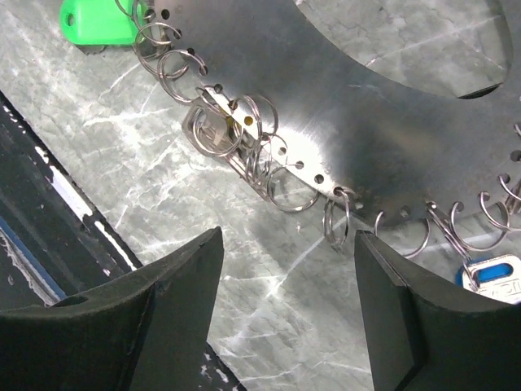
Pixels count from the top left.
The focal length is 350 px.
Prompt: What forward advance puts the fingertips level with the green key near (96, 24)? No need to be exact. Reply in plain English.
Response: Close to 8 cm.

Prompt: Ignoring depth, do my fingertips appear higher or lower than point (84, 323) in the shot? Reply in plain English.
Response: The fingertips are higher in the shot.

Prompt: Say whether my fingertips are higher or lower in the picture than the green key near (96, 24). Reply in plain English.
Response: The fingertips are lower in the picture.

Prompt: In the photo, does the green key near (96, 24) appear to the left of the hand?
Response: yes

